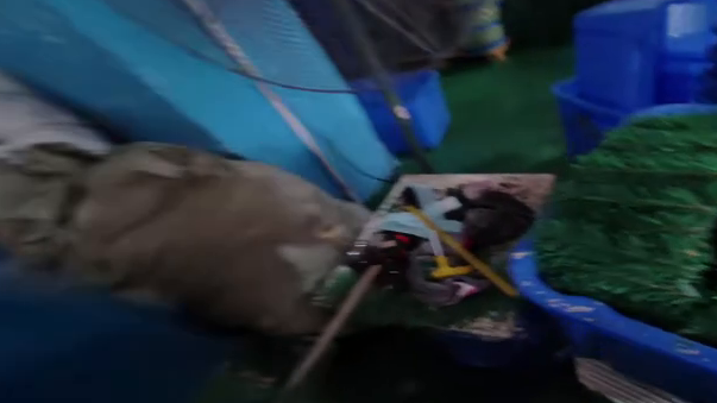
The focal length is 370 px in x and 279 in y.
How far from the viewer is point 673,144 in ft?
1.041

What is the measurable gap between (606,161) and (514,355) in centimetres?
69.7

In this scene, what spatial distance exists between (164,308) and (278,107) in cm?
83.7

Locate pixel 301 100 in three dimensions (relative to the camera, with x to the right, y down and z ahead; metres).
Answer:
(-0.164, -0.429, 1.348)

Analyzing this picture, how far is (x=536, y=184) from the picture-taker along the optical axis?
28.26 inches

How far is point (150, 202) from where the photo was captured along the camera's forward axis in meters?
1.043

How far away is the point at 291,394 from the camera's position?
0.432 meters

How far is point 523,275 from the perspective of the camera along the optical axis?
0.352 m

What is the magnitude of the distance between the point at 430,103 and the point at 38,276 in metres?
1.608

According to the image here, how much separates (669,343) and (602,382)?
61.1 cm

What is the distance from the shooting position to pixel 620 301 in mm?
296

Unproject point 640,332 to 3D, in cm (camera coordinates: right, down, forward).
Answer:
(23.3, 14.6, 25.4)

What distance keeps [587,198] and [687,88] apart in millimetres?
1329

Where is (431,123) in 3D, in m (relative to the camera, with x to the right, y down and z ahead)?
(0.367, -0.517, 1.887)

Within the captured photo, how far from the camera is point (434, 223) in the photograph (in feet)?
2.552

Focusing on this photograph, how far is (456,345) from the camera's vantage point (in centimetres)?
83.2

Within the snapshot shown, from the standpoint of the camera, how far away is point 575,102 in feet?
3.638
